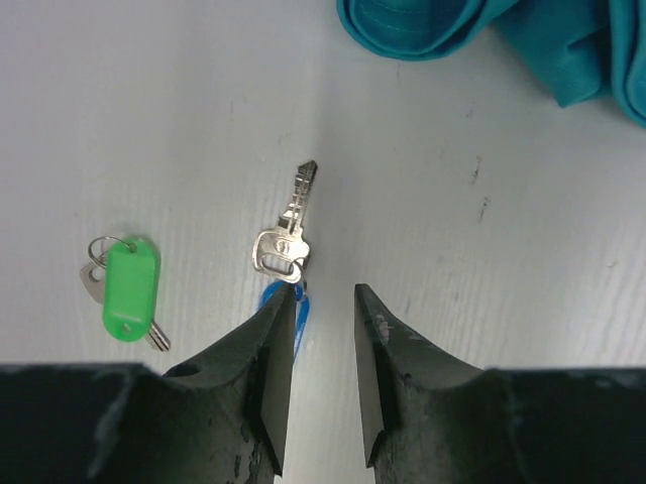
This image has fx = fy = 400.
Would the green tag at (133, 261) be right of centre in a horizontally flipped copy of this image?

yes

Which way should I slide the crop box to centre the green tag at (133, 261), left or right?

left

